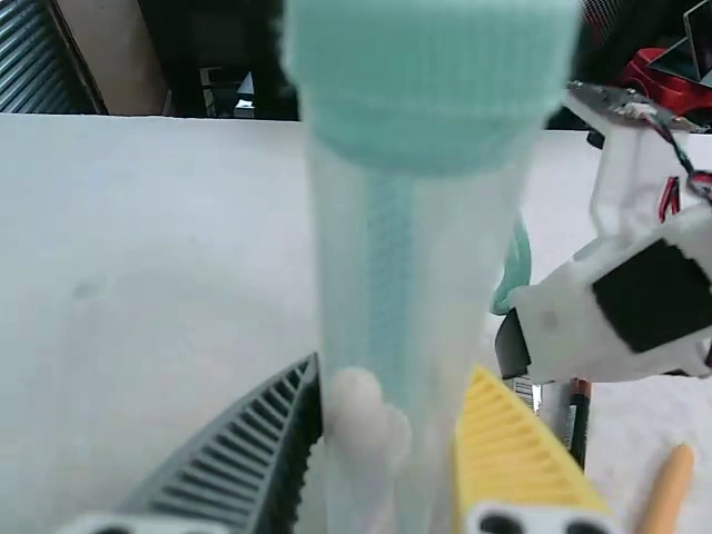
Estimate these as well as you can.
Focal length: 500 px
The estimated depth of pixel (41, 322) from the camera is 28.3 cm.
The distance from the camera to pixel (472, 159) comes out to 6.4 cm.
From the camera's viewpoint, the farther of pixel (18, 290) and pixel (239, 141) is pixel (239, 141).
The camera depth at pixel (9, 435) is 23.4 cm.
The segment joining pixel (41, 322) and pixel (18, 290) has a length of 3.2 cm.
